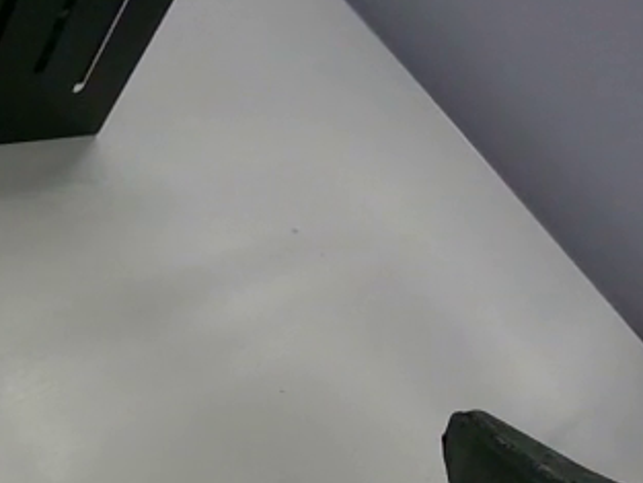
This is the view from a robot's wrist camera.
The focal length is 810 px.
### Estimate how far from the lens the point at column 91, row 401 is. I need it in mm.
339 millimetres

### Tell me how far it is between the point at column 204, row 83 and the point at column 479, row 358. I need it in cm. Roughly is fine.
26 centimetres

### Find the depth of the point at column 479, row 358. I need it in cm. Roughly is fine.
55 centimetres

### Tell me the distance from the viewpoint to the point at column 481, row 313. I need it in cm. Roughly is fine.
59 centimetres

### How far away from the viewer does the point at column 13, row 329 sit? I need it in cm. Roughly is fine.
34 centimetres

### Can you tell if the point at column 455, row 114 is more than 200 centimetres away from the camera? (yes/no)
no

